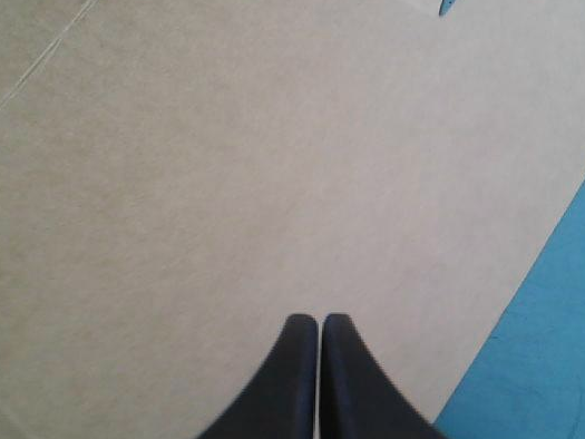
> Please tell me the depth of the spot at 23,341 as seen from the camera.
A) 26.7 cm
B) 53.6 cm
A
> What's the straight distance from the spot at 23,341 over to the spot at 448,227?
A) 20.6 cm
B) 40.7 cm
A
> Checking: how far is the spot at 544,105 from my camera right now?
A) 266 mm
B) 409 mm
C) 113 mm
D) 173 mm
A
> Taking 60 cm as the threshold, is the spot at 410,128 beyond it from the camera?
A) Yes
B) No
B
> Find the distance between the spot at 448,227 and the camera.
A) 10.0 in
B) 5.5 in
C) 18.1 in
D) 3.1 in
A
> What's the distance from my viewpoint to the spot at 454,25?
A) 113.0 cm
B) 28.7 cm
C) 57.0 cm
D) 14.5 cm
B
